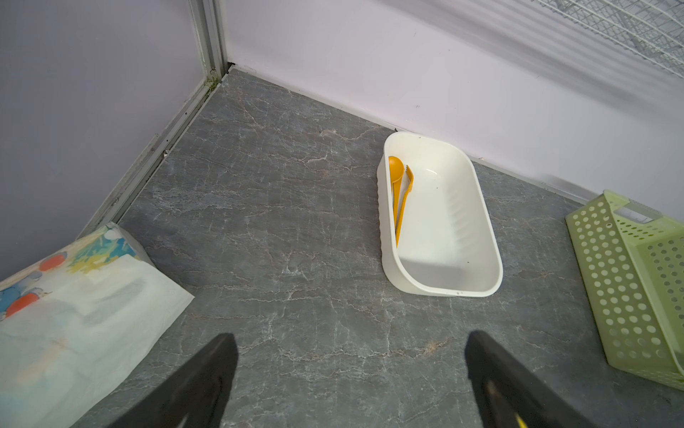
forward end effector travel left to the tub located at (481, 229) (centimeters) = 25.2
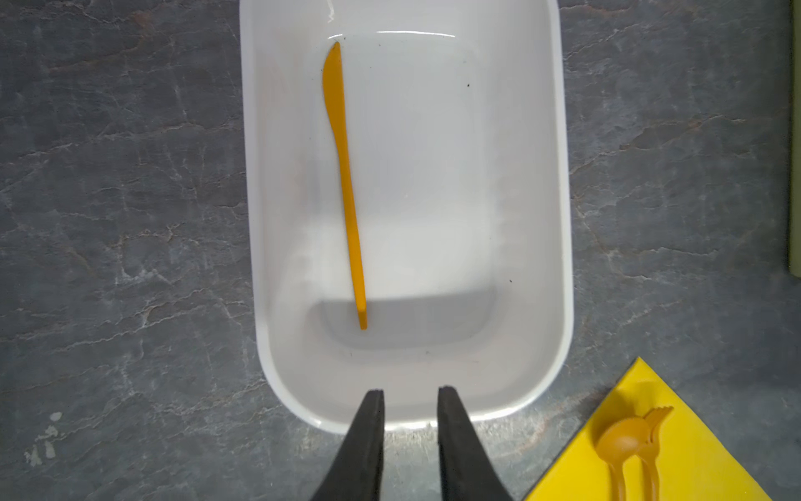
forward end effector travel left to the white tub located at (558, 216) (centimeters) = 8.1
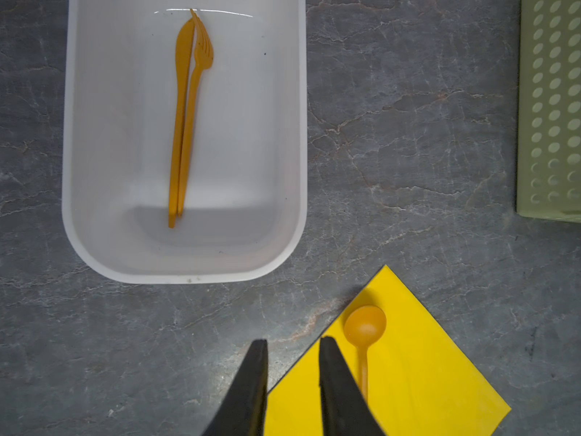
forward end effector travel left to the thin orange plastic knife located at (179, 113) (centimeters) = 18.5
